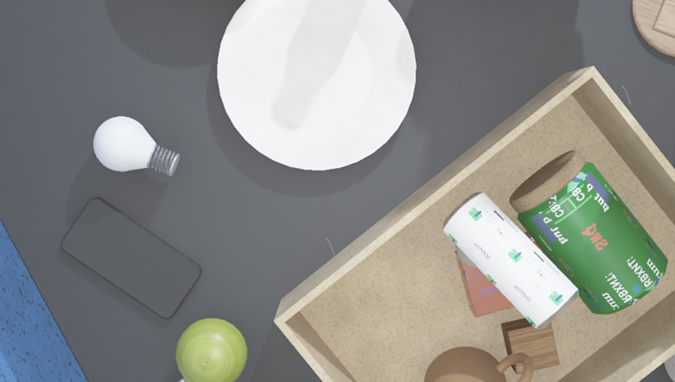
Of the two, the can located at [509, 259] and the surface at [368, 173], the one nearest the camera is the can located at [509, 259].
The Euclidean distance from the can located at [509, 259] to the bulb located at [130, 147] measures 0.388m.
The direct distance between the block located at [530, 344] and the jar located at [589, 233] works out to 0.148m.
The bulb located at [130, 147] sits 0.962m from the camera.
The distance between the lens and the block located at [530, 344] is 0.977m.
